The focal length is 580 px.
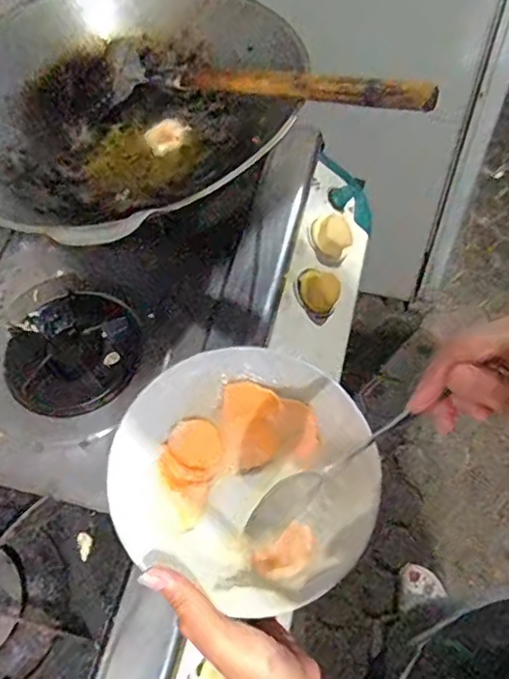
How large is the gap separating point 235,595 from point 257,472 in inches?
3.35

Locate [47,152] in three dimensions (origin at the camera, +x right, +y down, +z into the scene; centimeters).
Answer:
(-23.6, -21.4, 66.5)

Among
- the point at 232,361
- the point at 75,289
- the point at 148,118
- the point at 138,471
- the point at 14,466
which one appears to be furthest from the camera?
the point at 148,118

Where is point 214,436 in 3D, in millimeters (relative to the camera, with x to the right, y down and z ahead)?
(-27, 66, 395)

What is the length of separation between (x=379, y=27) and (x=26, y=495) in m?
0.890

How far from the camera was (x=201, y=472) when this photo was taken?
1.261 feet

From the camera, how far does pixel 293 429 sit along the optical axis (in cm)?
39.6

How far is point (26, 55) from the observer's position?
2.171 feet

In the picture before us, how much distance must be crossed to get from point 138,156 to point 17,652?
51.7 centimetres

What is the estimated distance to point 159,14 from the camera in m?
0.704

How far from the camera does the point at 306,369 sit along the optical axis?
1.296 feet

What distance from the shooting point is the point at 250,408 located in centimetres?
39.9

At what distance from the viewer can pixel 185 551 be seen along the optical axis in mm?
351

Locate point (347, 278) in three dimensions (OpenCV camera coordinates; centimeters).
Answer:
(12.0, -7.9, 75.7)

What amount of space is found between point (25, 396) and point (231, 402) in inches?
11.24

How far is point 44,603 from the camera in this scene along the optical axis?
0.481 metres

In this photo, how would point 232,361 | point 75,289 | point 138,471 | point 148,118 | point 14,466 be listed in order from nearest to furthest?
point 138,471 < point 232,361 < point 14,466 < point 75,289 < point 148,118

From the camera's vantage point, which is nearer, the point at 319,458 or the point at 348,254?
the point at 319,458

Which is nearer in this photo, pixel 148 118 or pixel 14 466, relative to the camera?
pixel 14 466

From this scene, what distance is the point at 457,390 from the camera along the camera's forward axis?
0.910ft

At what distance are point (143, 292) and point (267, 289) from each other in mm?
133

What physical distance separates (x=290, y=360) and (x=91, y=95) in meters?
0.494

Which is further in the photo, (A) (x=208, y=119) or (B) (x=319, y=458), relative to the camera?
(A) (x=208, y=119)
